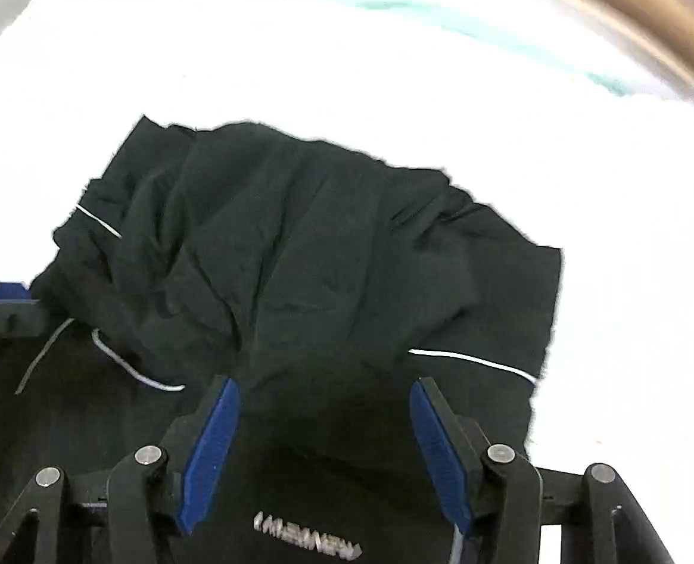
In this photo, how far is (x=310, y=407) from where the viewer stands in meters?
0.236

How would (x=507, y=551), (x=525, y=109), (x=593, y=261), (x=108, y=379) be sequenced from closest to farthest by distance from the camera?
(x=507, y=551) < (x=108, y=379) < (x=593, y=261) < (x=525, y=109)

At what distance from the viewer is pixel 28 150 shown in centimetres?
35.8

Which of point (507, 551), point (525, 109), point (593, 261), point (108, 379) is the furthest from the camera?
point (525, 109)

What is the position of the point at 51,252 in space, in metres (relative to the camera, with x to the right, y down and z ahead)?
(-0.300, -0.032, 0.286)

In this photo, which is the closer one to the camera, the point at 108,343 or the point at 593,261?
the point at 108,343

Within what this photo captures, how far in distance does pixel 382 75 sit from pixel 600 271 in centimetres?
40.2

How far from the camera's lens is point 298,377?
9.68 inches

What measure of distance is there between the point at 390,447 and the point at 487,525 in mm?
170

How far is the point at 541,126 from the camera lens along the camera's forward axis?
1.535ft

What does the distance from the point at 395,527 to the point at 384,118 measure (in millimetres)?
438

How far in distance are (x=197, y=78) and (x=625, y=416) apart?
69.6 centimetres

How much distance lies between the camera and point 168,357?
256 millimetres

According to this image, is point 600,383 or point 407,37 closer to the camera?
point 600,383

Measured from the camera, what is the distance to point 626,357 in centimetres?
31.0

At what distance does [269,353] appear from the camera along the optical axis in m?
0.251

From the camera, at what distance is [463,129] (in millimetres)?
449

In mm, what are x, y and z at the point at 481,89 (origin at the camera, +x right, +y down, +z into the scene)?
(212, -299, 489)

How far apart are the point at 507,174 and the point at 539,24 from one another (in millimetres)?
458

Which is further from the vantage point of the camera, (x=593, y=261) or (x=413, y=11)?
(x=413, y=11)

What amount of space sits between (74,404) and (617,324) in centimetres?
53.4

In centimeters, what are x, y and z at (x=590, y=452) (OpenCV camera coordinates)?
(22.7, 15.4, 25.6)

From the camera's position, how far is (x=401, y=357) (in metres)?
0.257
